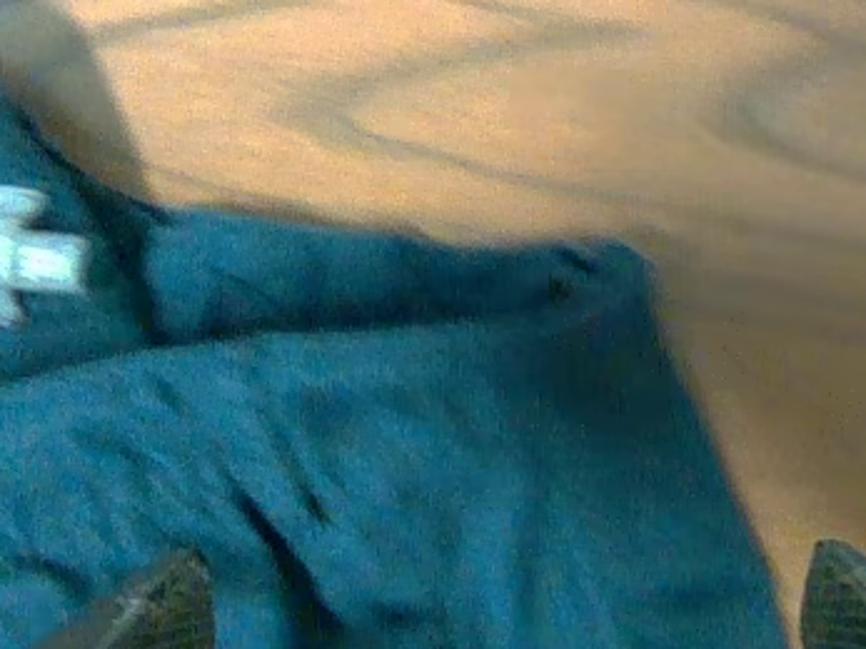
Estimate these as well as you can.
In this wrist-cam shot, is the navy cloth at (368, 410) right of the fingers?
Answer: nope
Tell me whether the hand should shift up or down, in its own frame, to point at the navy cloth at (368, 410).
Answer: down
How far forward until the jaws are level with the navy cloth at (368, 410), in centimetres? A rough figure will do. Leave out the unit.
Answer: 11
